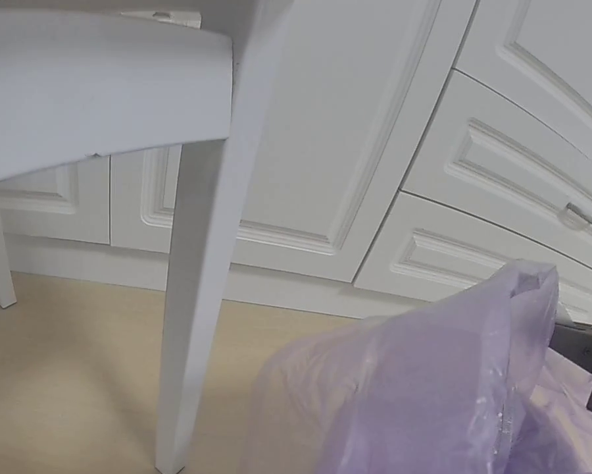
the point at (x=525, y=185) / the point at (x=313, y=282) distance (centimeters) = 40.0
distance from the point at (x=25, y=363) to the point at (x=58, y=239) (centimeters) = 20.0
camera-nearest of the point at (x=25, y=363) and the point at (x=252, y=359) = point at (x=25, y=363)
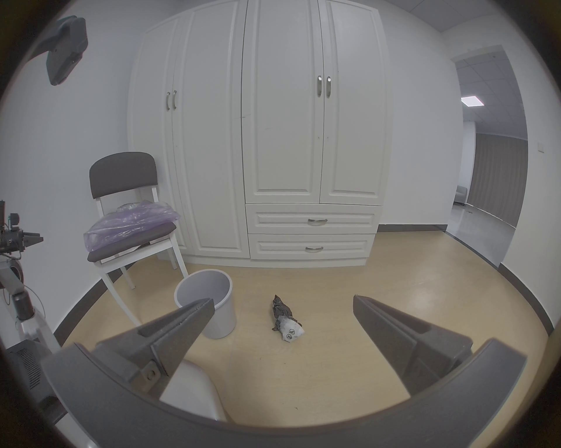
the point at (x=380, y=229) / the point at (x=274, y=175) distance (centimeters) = 135.7
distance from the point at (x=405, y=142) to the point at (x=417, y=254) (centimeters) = 105.7
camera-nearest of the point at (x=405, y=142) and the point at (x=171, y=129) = point at (x=171, y=129)
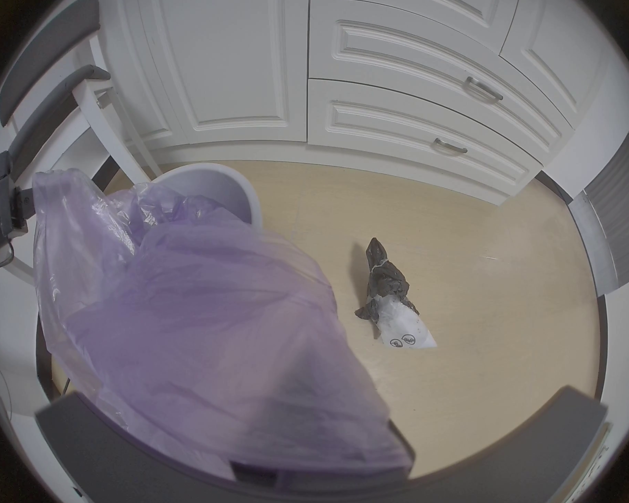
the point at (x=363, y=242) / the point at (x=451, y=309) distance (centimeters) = 27.8
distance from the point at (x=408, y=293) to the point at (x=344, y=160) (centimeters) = 41.9
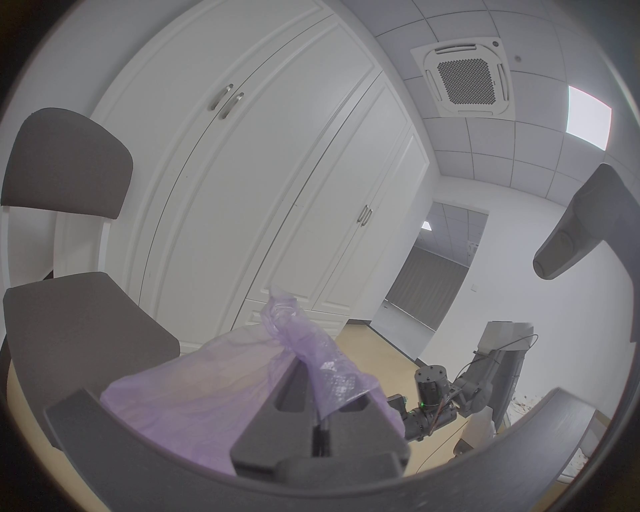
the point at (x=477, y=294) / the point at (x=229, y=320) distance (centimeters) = 267.1
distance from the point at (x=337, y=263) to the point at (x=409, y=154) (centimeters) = 85.8
